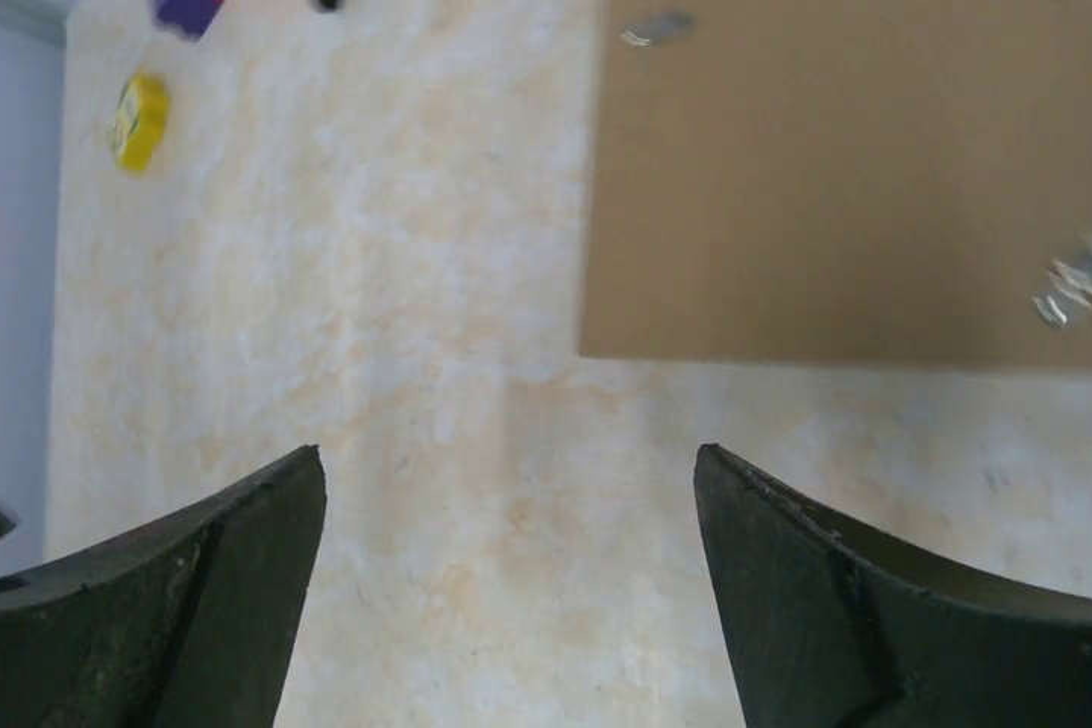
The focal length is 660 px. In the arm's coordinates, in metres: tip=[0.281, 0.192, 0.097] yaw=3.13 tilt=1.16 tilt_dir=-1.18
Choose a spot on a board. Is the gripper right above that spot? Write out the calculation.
Board: pixel (886, 182)
Where the gripper would land: (698, 459)
Error right in the picture ≈ 0.061 m
Error up in the picture ≈ 0.078 m
Picture right, in the arm's axes = (cos(yaw), sin(yaw)) = (cos(3.13), sin(3.13)) = (-1.000, 0.012)
Picture up, in the arm's axes = (-sin(yaw), cos(yaw)) = (-0.012, -1.000)
Move = error right × picture right + error up × picture up = 0.061 × (-1.000, 0.012) + 0.078 × (-0.012, -1.000) = (-0.062, -0.077) m
Target = tip + move = (0.281, 0.192) + (-0.062, -0.077) = (0.219, 0.115) m
Length of the move = √((-0.062)² + (-0.077)²) = 0.099 m
Lined up (within 0.02 m)? 0.099 ≥ 0.02, so no
